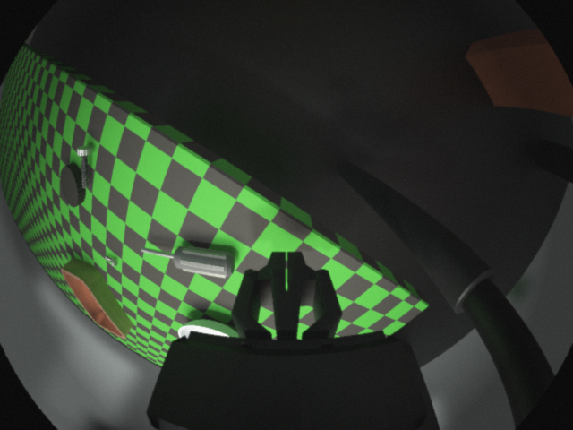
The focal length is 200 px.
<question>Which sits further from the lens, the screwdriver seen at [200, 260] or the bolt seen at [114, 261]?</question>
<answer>the bolt</answer>
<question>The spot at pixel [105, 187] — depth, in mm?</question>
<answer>142 millimetres</answer>
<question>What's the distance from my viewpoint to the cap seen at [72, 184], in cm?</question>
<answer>12.6 centimetres</answer>
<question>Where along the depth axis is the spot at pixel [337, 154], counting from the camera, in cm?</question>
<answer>91.7 centimetres</answer>
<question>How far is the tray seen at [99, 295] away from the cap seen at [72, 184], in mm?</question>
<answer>178 millimetres</answer>
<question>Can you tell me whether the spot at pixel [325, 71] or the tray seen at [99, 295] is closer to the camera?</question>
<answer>the tray seen at [99, 295]</answer>
